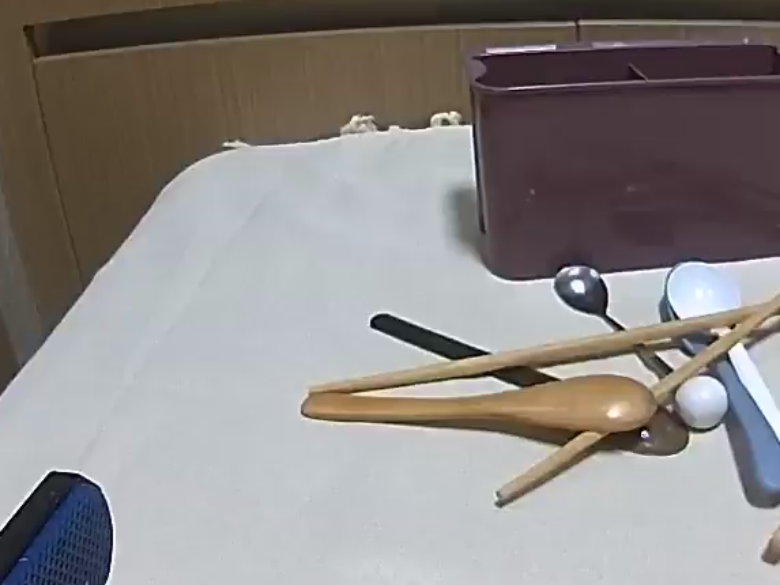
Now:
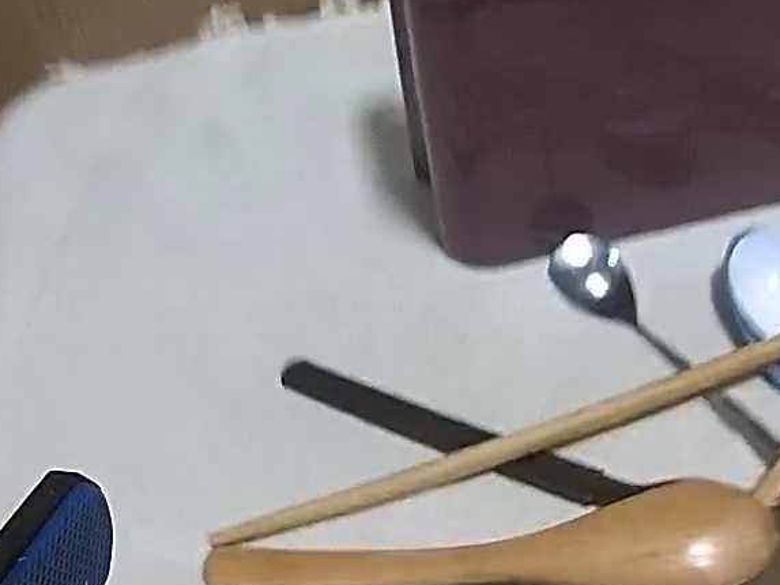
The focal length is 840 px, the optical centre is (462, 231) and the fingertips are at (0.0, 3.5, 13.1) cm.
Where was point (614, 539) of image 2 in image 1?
[556, 398]
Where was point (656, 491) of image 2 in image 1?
[586, 379]
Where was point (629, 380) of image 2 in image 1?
[586, 334]
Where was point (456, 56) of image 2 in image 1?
[506, 139]
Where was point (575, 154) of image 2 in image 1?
[592, 223]
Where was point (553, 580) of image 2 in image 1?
[513, 415]
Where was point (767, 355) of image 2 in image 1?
[680, 329]
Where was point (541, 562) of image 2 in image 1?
[508, 407]
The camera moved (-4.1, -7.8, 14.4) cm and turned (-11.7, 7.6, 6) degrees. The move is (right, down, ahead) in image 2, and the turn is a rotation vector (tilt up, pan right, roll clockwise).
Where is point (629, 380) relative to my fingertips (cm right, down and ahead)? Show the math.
Same point in image 1: (586, 334)
Lens distortion: small
Corrected for the turn = (586, 334) rotated by (11.7, -7.6, -6) degrees = (474, 154)
Shift in y = 154 - 380 = -226 px
Pixels from centre = 154 - 231 = -77 px
Depth = (focal length × move down - pixels from centre × move ahead) / shift = (840 × (-7.8) - (-77) × 14.4) / (-226) = (-6552 - (-1108.8)) / (-226) = -5443.2 / (-226) = 24.1 cm
Right of the camera ≈ 4.9 cm
Down from the camera ≈ 4.4 cm
Offset = (right, down, depth) - fingertips = (4.9, 4.4, 24.1) - (0.0, 3.5, 13.1) = (4.9, 0.9, 11.0) cm
Between the fingers? no
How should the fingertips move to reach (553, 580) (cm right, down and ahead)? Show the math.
Same point in image 1: (513, 415)
Lens distortion: large, but it mostly cancels out here
Corrected for the turn = (513, 415) rotated by (11.7, -7.6, -6) degrees = (411, 240)
Shift in y = 240 - 580 = -340 px
Pixels from centre = 240 - 231 = 9 px
Depth = (focal length × move down - pixels from centre × move ahead) / shift = (840 × (-7.8) - 9 × 14.4) / (-340) = (-6552 - 129.6) / (-340) = -6681.6 / (-340) = 19.7 cm
Right of the camera ≈ 2.3 cm
Down from the camera ≈ 8.7 cm
Offset = (right, down, depth) - fingertips = (2.3, 8.7, 19.7) - (0.0, 3.5, 13.1) = (2.3, 5.2, 6.6) cm
Between the fingers? no
